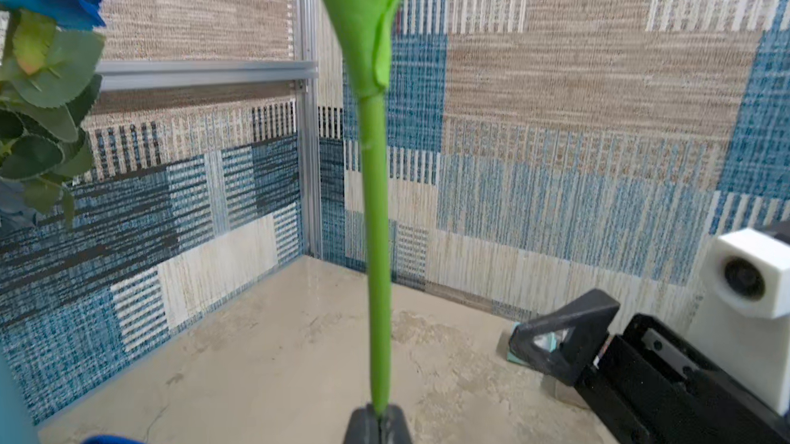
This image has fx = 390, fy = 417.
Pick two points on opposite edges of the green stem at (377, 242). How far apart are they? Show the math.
True span ~ 6.4 cm
Edges: (371, 96), (385, 409)
Span in pixels = sqrt((385 - 371)**2 + (409 - 96)**2) = 313 px
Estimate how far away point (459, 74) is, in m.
0.67
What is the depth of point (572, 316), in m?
0.25
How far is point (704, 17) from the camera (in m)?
0.50
